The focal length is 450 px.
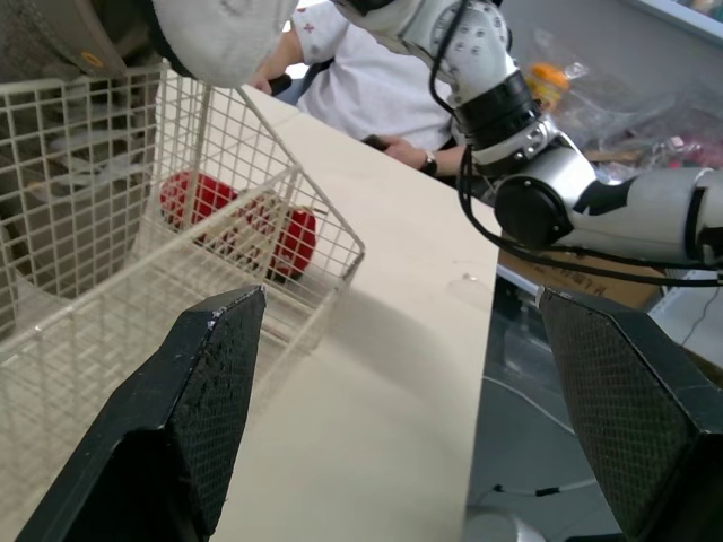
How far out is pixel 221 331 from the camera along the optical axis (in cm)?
7.5

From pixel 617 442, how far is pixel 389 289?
406mm

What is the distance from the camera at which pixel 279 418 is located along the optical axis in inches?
12.29

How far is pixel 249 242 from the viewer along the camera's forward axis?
1.265 ft

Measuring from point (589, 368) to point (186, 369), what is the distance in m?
0.068

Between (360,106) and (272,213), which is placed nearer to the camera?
(272,213)

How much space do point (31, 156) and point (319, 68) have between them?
1.125 meters

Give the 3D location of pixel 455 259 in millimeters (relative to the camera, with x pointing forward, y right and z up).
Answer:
(583, 122, 17)

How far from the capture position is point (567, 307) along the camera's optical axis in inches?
3.52

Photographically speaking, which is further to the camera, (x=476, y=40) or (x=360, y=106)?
(x=360, y=106)

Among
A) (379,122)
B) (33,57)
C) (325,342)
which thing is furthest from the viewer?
(379,122)

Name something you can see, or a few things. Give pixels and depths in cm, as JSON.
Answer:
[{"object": "basket", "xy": [306, 242], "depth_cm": 41.1}]

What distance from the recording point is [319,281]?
1.452 feet

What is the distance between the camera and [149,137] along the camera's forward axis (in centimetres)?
26.9

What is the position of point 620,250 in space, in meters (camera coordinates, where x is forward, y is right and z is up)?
(0.326, 0.191, 0.016)

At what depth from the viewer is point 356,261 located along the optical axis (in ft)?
1.037

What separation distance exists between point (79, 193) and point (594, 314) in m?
0.260

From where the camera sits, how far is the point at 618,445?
0.071m
